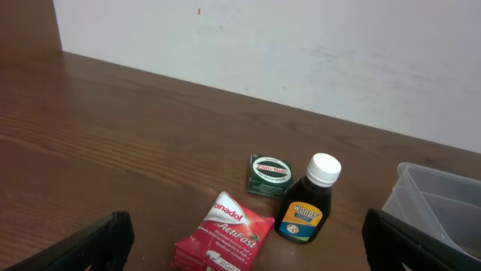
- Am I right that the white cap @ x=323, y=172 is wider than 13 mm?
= Yes.
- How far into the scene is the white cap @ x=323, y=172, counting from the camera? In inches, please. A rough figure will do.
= 9
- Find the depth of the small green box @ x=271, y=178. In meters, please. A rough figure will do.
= 0.34
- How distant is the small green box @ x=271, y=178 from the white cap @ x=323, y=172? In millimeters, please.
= 114
